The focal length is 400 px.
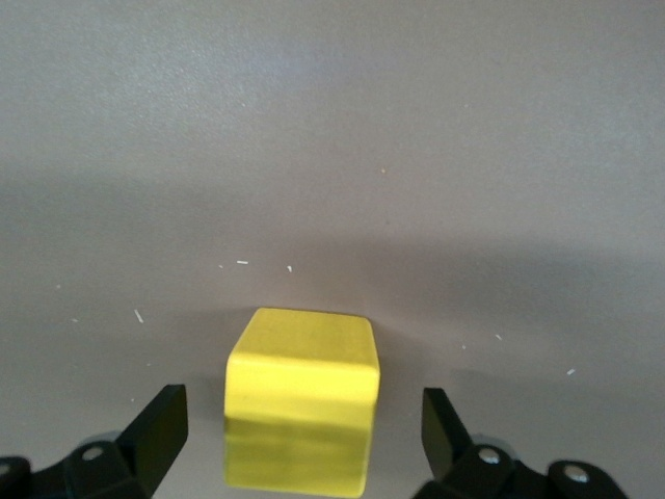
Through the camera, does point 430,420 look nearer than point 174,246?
Yes

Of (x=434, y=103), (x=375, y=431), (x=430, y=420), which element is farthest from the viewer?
(x=375, y=431)

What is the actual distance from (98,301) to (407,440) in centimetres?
15.6

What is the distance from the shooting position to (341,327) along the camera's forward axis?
160mm

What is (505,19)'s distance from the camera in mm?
151

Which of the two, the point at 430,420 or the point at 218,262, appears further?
the point at 218,262

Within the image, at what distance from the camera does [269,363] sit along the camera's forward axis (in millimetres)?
129

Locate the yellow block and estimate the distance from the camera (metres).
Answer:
(302, 405), 0.130 metres

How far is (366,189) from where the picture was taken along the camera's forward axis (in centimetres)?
16.6

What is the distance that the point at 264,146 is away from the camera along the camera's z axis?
163 mm

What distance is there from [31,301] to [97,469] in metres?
0.117

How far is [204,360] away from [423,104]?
0.146 metres

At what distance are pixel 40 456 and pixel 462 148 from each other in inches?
9.67

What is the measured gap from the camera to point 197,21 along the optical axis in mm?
155

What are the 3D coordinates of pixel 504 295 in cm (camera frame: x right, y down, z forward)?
(7.3, 1.9, 17.2)

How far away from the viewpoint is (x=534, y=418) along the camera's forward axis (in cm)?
18.3

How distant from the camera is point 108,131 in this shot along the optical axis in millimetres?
164

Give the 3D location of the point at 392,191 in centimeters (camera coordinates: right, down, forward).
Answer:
(2.3, -2.4, 16.5)
